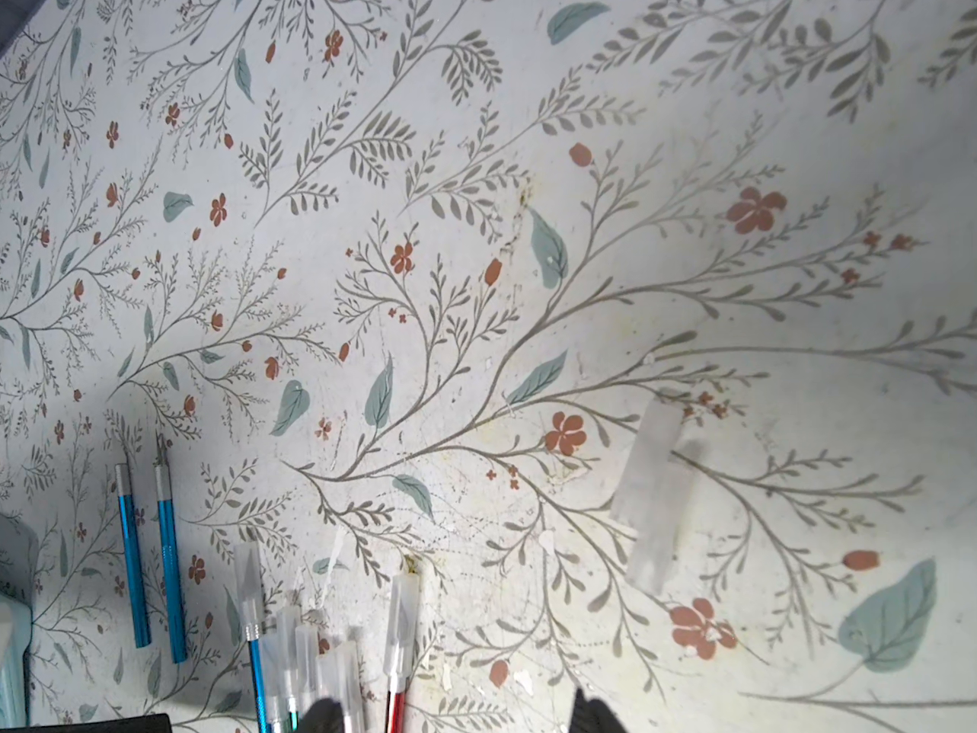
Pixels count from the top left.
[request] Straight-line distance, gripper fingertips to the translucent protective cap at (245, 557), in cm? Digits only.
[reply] 22.2
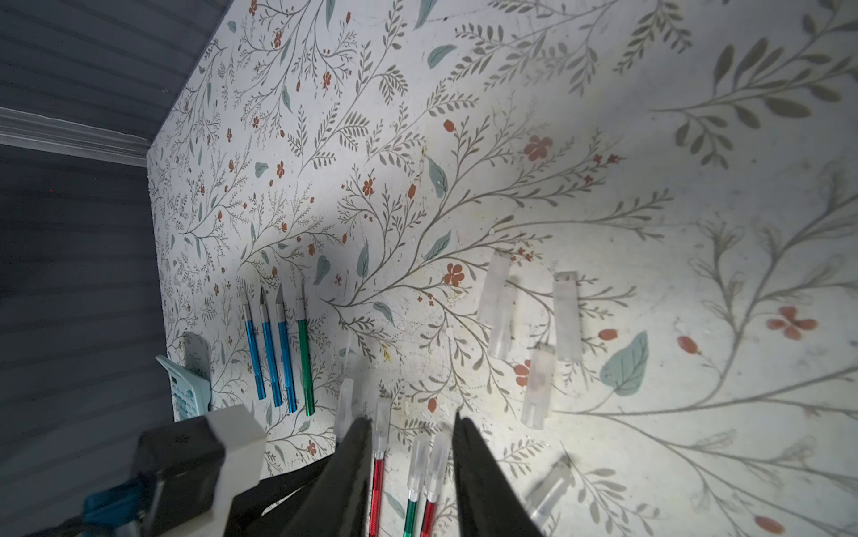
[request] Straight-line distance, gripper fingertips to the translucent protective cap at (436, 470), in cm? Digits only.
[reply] 16.1
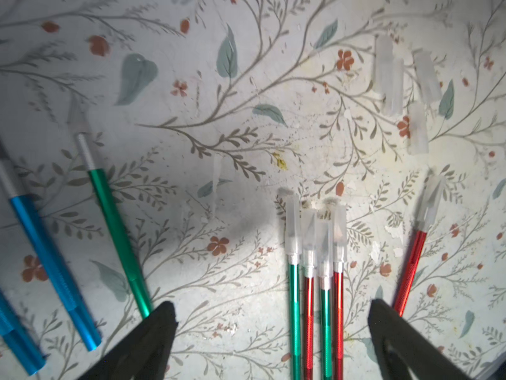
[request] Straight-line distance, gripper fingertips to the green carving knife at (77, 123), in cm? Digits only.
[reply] 14.8
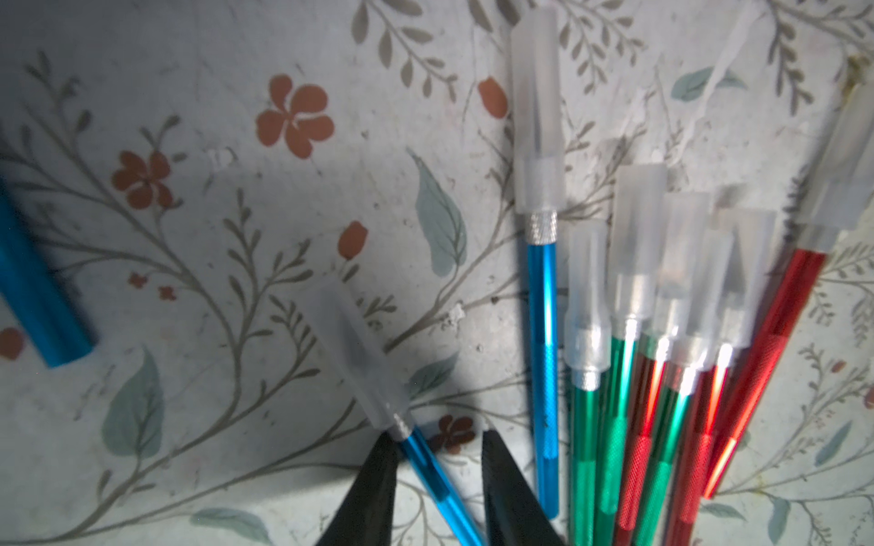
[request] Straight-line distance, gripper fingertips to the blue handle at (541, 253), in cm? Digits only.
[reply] 6.4
